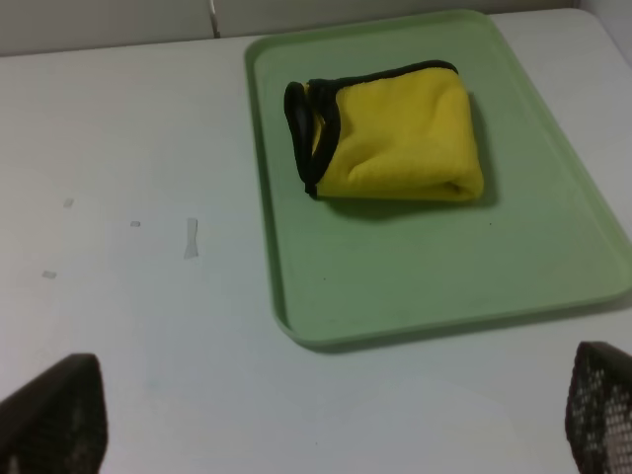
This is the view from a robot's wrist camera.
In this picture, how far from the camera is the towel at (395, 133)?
~49.2 centimeters
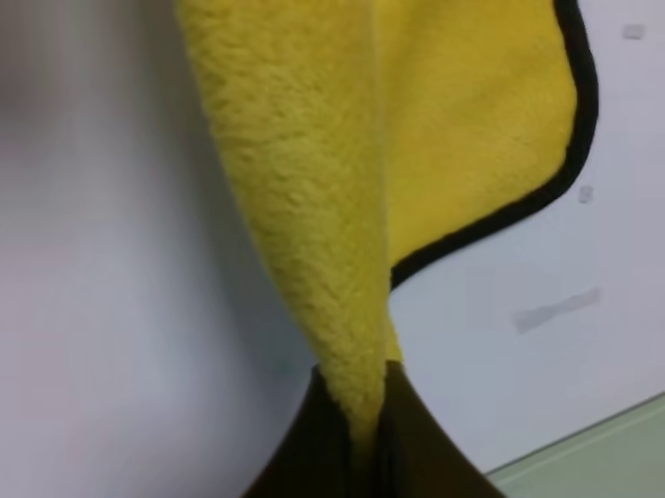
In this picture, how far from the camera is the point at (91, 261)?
~23.5 centimeters
